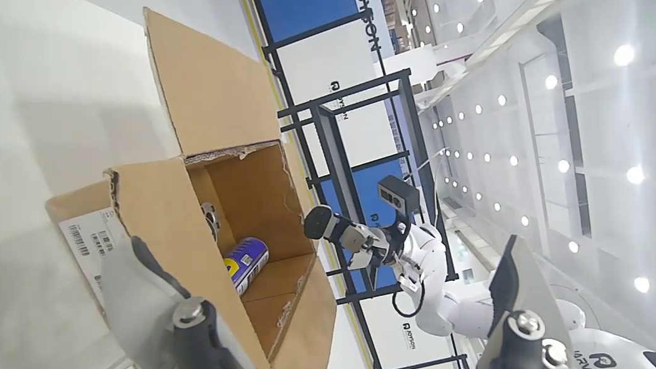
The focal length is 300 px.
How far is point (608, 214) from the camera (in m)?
4.008
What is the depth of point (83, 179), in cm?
32.3
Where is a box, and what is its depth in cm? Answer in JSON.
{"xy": [168, 204], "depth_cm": 22.5}
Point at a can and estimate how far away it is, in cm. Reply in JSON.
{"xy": [247, 262], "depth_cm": 51.0}
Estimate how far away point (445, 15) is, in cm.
515.7
